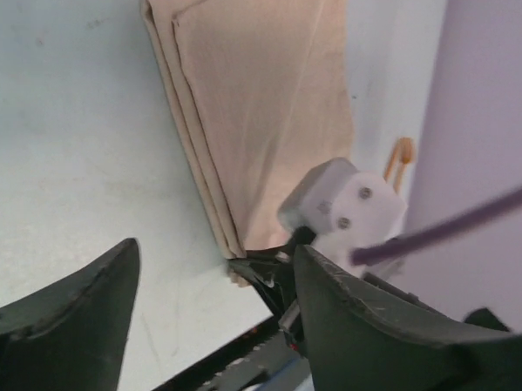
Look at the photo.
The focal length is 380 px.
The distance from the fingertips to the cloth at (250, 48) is 0.21 meters.
